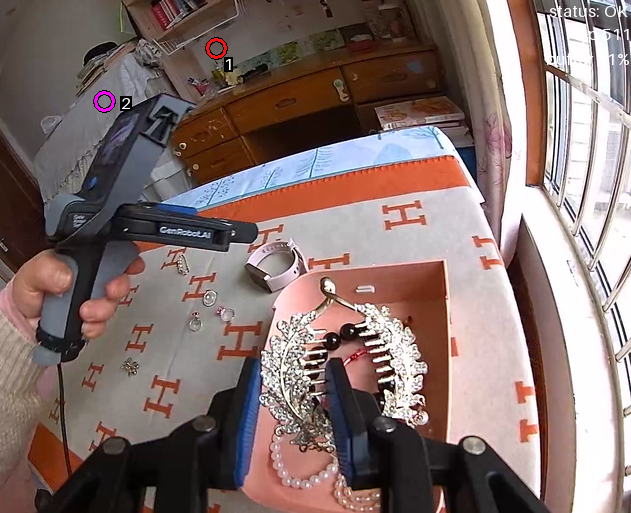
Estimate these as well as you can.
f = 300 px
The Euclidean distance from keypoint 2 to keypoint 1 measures 681 mm.
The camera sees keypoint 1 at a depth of 1332 mm.
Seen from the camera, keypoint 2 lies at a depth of 1180 mm.
